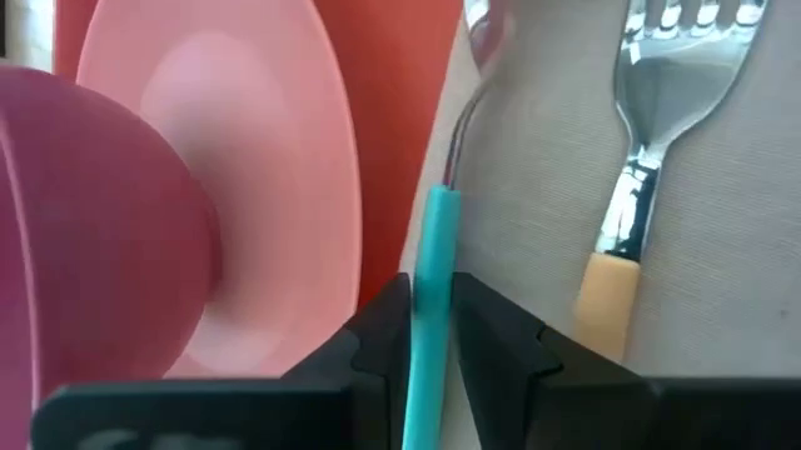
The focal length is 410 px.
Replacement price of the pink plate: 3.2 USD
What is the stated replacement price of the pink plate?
The stated replacement price of the pink plate is 3.2 USD.
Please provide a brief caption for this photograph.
Pink tableware beside colourful cutlery
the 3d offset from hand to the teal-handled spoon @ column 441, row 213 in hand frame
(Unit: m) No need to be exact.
0.00 to the right / 0.02 up / 0.00 forward
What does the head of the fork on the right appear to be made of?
The head of the fork appears to be made of shiny metal.
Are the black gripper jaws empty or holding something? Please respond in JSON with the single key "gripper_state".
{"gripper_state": "holding something"}
